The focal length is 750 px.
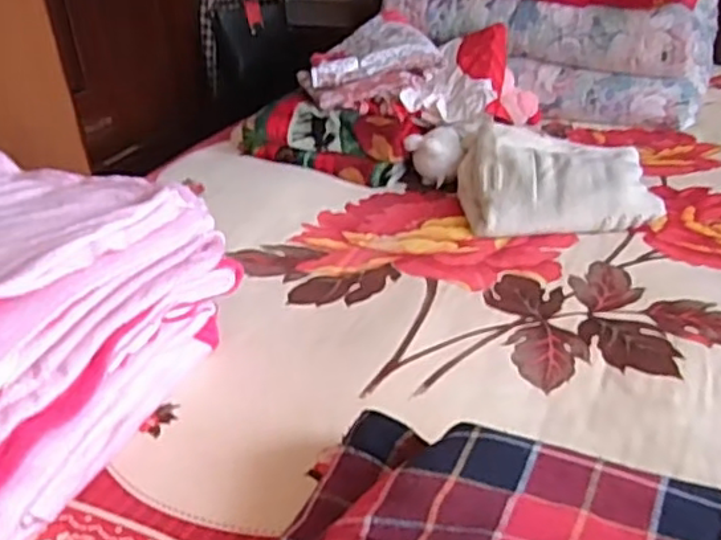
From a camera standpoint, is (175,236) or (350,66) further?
(350,66)

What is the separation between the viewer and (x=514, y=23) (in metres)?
1.497

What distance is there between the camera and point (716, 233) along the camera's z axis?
1.138m

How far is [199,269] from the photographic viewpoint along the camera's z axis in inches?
33.79

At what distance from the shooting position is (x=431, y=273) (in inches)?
42.42

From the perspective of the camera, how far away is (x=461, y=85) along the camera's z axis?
1383 mm

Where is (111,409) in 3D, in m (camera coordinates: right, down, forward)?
(-0.259, 0.145, 0.797)

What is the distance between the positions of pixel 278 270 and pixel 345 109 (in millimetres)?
417

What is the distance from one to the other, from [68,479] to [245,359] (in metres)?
0.258

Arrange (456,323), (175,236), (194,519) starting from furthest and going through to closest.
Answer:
(456,323) → (175,236) → (194,519)

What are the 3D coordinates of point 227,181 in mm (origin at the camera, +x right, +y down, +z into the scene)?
(-242, -162, 1371)

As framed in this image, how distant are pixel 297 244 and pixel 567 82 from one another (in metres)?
0.697

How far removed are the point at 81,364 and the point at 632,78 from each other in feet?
3.797

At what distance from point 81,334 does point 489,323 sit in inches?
19.20

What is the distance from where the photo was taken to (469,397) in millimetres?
837

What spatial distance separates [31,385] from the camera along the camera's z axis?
716 millimetres

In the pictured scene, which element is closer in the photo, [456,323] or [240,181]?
[456,323]

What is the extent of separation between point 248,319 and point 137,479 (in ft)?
0.923

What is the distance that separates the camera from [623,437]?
77.9cm

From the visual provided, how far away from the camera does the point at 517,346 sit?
0.926 metres

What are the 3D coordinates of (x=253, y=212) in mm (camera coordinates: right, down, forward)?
(-178, -98, 1263)

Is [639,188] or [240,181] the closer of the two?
[639,188]

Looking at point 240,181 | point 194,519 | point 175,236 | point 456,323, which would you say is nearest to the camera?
point 194,519
